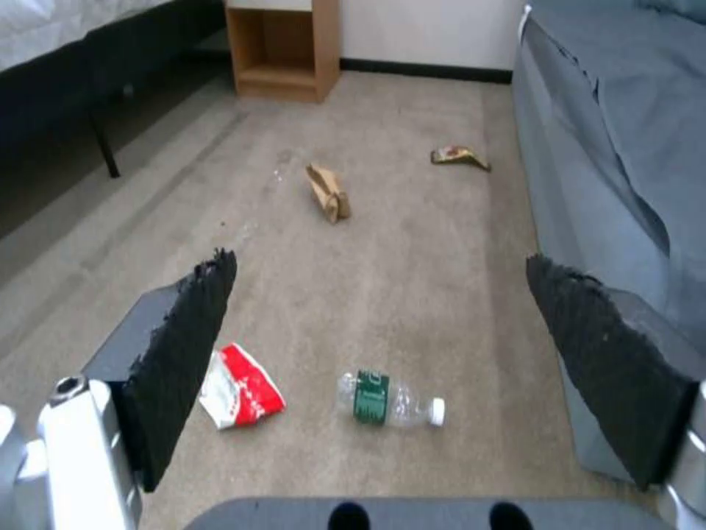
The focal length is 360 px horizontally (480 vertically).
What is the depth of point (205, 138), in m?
1.344
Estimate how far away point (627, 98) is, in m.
0.605
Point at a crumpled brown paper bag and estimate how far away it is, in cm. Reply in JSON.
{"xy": [329, 192], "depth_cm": 99.6}
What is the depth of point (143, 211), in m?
1.035
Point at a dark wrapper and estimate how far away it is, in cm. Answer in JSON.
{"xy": [458, 157], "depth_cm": 118.5}
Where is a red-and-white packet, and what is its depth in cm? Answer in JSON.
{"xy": [242, 386], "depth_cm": 62.9}
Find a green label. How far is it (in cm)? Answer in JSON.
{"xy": [371, 398], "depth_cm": 57.7}
